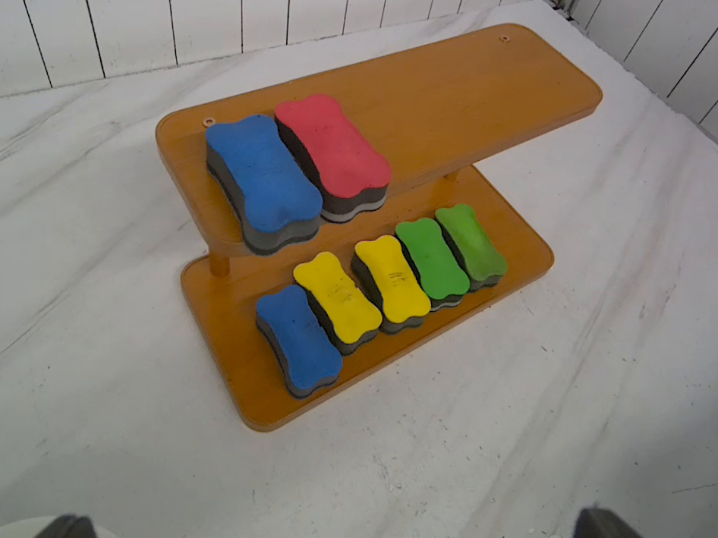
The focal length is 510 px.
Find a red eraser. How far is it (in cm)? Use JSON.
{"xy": [347, 169], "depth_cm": 24.8}
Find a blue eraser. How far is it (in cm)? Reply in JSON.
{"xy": [312, 362], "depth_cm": 33.2}
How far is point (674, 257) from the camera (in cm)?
47.5
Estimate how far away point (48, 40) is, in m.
0.47
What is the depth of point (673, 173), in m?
0.55
